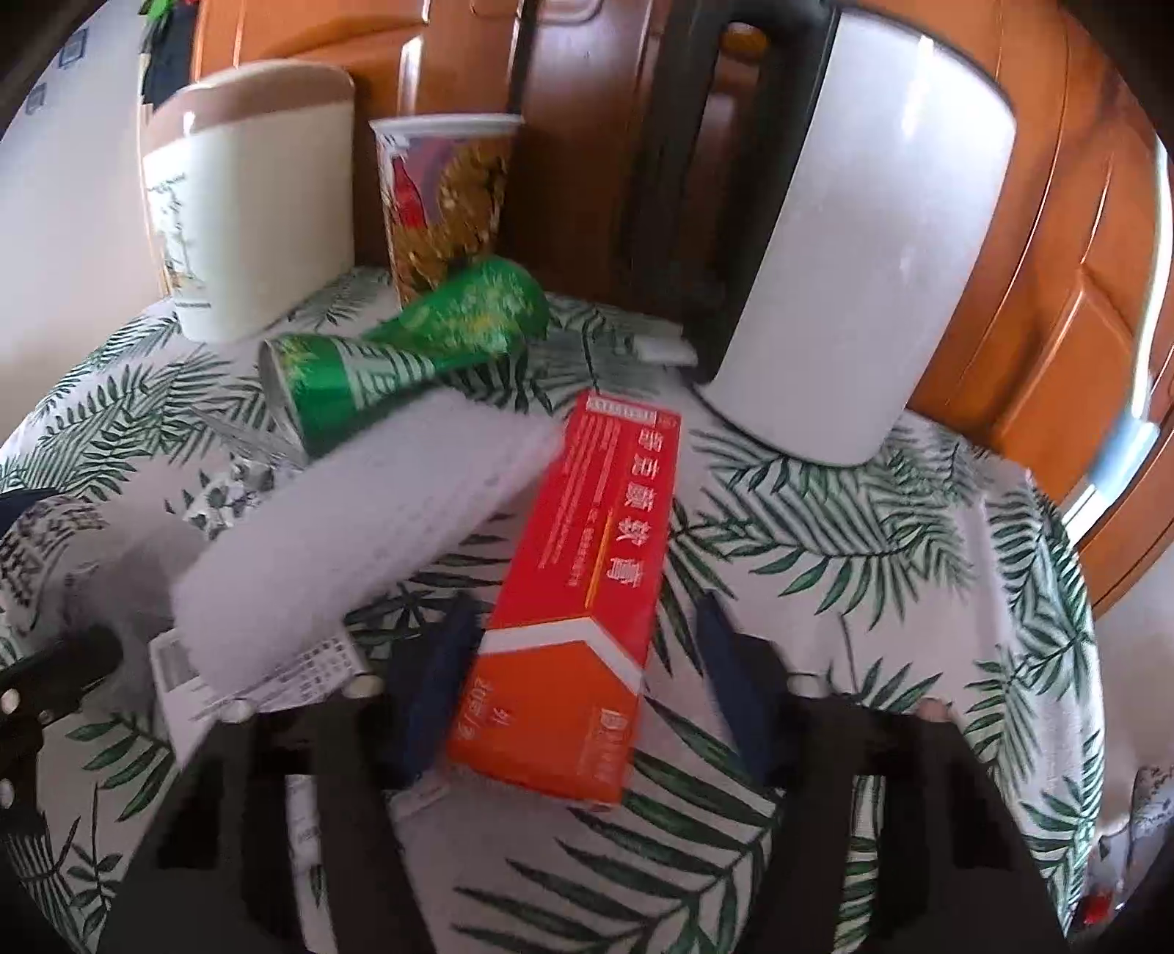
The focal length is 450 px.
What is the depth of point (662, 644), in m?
0.139
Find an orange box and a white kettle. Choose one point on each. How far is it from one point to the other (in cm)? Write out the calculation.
Orange box: at (552, 693), depth ~ 9.5 cm
White kettle: at (866, 180), depth ~ 12.3 cm
Offset across the image ~ 20.9 cm
Depth offset = 12.3 - 9.5 = 2.8 cm
Total distance = sqrt(offset across the image**2 + depth offset**2) = sqrt(20.9**2 + 2.8**2) = 21.1 cm
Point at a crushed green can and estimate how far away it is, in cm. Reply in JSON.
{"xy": [328, 385], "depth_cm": 14.1}
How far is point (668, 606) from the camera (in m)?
0.149
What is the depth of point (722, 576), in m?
0.161
